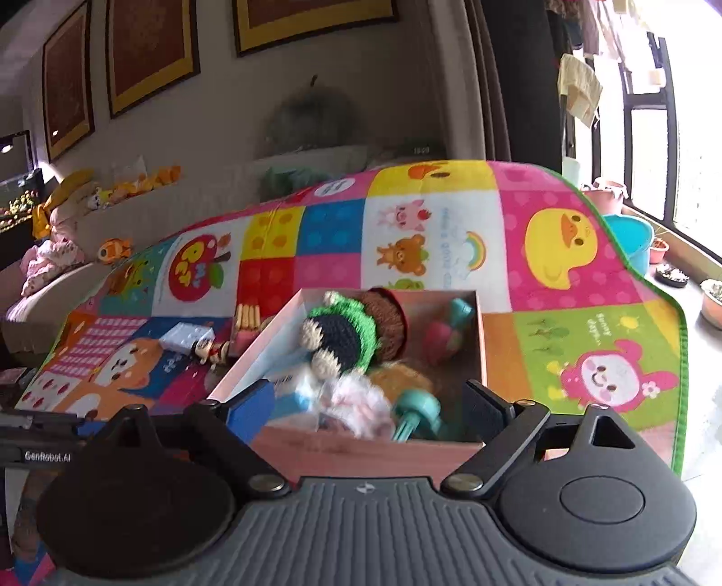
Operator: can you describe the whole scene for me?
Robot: a living room with a bright play mat covered in cartoon animals and fruit, draped up against a pale sofa. an open box full of mixed toys and soft items sits in front of the black gripper. there are framed pictures on the wall behind and a bright window area with buckets and pots on the right.
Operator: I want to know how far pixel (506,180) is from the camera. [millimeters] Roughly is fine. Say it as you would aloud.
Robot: Four hundred forty-eight millimetres.
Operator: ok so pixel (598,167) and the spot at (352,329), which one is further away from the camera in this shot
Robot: Pixel (598,167).
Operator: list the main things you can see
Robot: box of toys, colourful play mat, sofa, framed pictures, curtain, buckets, hanging laundry, black gripper
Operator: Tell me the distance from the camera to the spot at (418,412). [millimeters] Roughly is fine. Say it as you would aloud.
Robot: Two hundred five millimetres.
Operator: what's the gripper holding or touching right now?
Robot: a pink box
